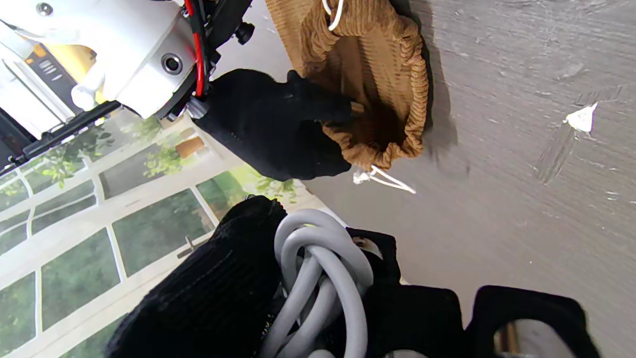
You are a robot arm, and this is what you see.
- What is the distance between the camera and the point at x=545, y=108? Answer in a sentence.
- The point at x=545, y=108 sits about 7.4 inches away.
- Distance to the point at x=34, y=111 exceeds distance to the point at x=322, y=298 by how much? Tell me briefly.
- About 97.8 inches.
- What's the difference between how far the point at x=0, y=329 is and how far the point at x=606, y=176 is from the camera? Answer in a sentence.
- The gap is 17.2 inches.
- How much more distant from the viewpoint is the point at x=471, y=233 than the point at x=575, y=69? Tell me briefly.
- 6.0 inches more distance.
